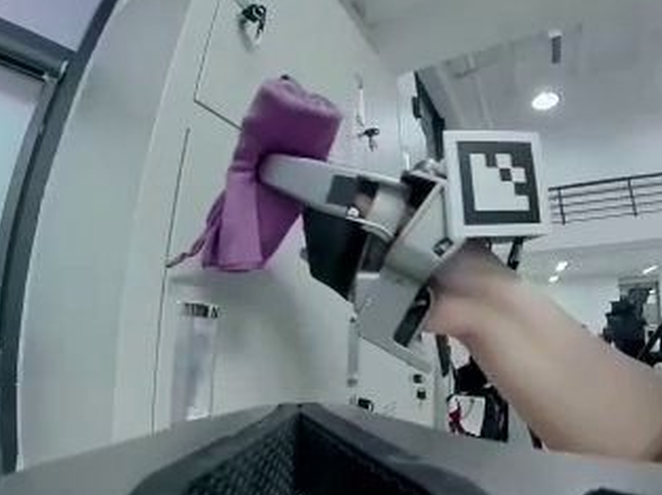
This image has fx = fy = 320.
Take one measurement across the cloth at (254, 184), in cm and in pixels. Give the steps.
Actual size ≈ 5.8 cm
Endpoints: (228, 171), (300, 207)
Size in pixels = √((300 - 228)² + (207 - 171)²) = 80 px
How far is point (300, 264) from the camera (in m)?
0.38
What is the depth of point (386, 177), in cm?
19.2
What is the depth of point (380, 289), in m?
0.20
